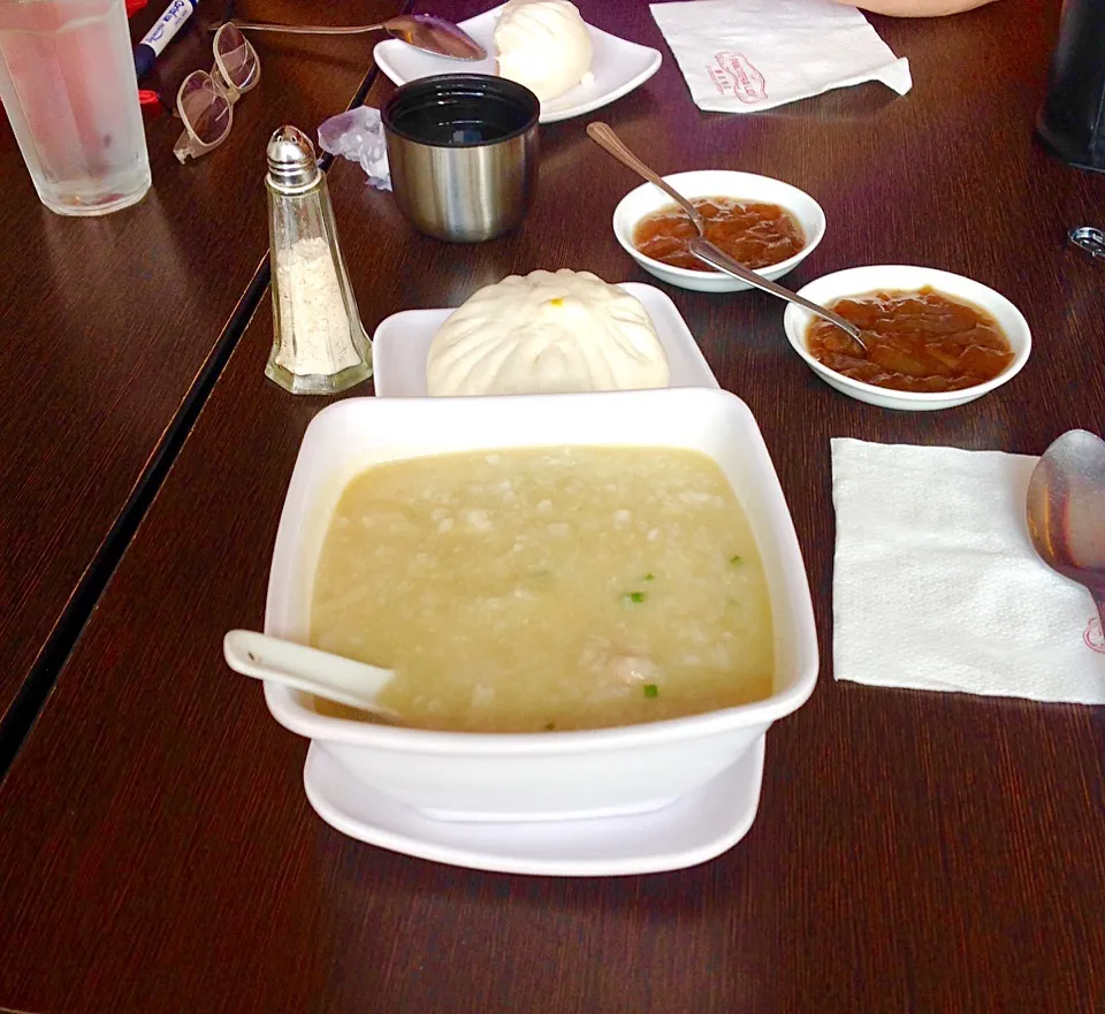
The estimated distance from the steamed bun at pixel column 546, row 340 to the white ceramic spoon at pixel column 307, row 670 is 18.4 cm.
In this photo, of the steamed bun at pixel column 546, row 340 and the white ceramic spoon at pixel column 307, row 670, the more distant one is the steamed bun.
Relative to the camera, the glass salt shaker at pixel column 309, row 279 sits at a depth of 64.1 cm.
